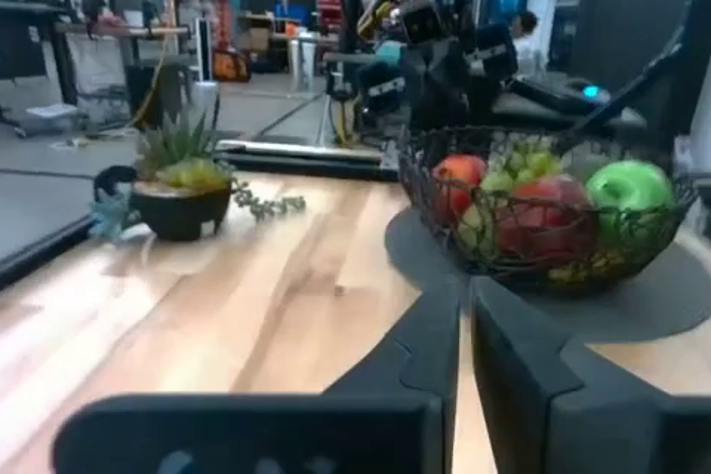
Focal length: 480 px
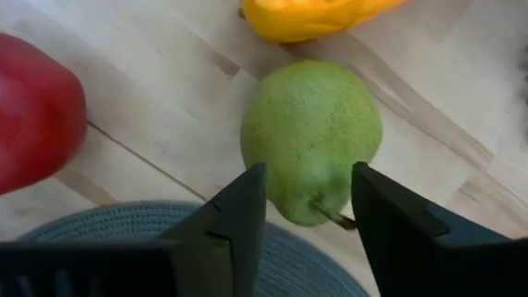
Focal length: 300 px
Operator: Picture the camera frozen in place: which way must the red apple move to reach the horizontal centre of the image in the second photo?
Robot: right
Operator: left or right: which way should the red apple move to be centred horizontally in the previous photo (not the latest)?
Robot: left
